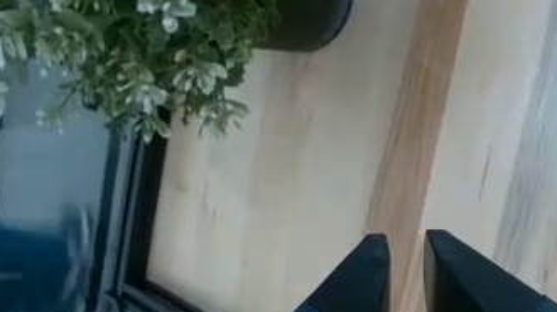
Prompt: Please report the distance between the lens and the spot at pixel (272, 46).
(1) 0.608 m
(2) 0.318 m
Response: 2

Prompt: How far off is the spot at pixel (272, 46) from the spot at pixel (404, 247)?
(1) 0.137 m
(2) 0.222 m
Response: 1

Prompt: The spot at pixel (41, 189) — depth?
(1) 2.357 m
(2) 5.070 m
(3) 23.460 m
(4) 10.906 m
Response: 1

